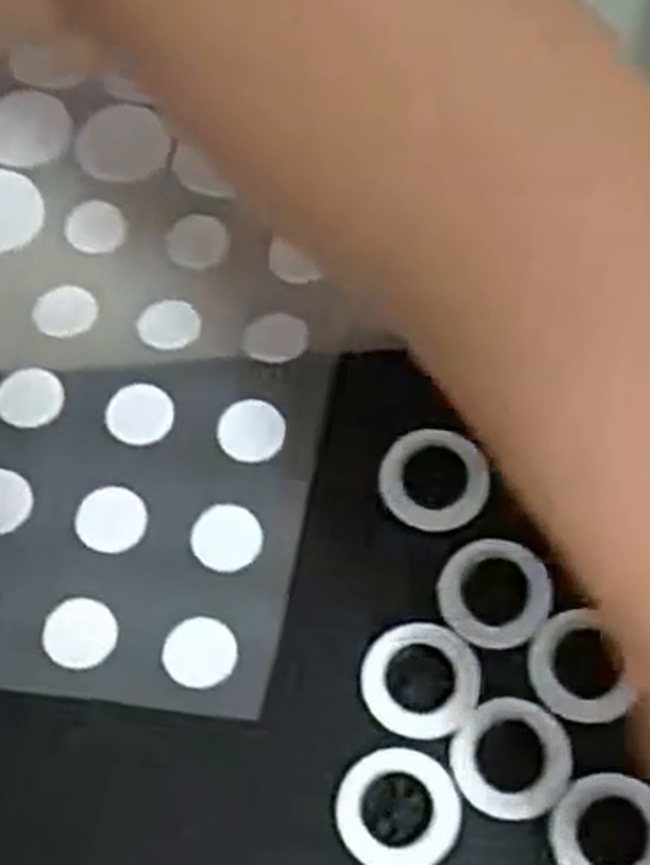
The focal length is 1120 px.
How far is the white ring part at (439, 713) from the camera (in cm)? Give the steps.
Opposite edges: (359, 681), (481, 681)
Actual span ≈ 3.0 cm
Span in pixels = 481 − 359 = 122 px
Depth = focal length × actual span ÷ span in pixels = 1120 × 3.0 ÷ 122 = 27.5 cm
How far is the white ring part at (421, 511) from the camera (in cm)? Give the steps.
Opposite edges: (377, 480), (491, 480)
Actual span ≈ 3.0 cm
Span in pixels = 491 − 377 = 114 px
Depth = focal length × actual span ÷ span in pixels = 1120 × 3.0 ÷ 114 = 29.5 cm
